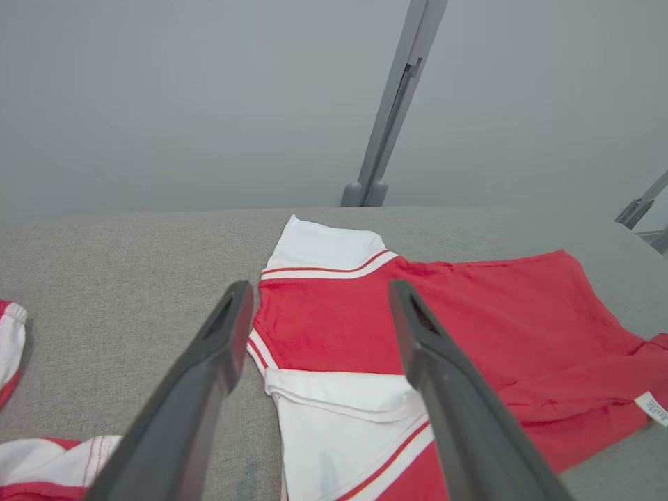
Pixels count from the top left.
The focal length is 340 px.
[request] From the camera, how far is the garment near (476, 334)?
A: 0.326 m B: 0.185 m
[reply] A
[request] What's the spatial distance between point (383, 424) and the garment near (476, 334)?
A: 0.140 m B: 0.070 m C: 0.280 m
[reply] A
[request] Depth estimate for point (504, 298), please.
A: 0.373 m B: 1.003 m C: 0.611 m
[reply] A
